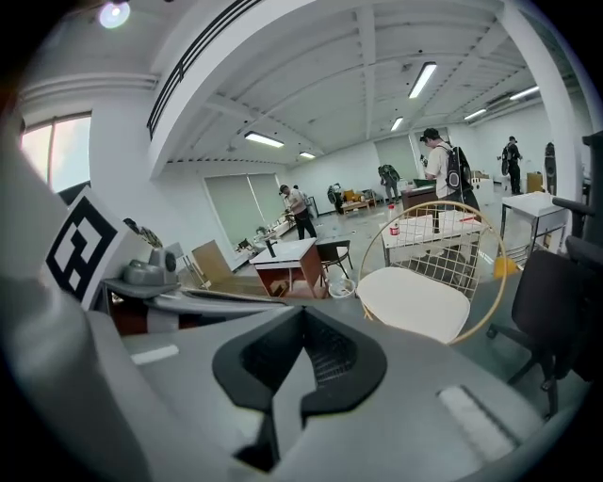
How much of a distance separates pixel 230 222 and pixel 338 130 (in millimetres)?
3867

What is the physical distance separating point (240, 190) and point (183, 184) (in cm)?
161.2

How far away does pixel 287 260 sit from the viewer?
109.4 centimetres

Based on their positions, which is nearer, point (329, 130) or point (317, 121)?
point (317, 121)

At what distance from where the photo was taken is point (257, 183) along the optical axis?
4377 mm

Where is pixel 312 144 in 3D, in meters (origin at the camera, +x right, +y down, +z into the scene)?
(0.255, -2.945, 3.915)

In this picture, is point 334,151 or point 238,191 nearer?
point 238,191

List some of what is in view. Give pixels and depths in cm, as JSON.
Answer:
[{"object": "cushion", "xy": [414, 304], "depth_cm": 35.3}]

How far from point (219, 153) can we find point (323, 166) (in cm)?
362.9

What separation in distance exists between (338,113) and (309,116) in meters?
0.70

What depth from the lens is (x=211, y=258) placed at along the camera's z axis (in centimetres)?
264.7

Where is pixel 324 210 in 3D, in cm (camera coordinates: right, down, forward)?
(80.9, -115.8, 550.3)

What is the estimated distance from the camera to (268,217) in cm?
466.8

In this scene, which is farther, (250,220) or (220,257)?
(250,220)

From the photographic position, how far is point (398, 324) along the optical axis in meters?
0.31

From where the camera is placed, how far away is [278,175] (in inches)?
211.02

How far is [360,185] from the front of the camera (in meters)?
4.87

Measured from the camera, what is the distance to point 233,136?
7.263 ft
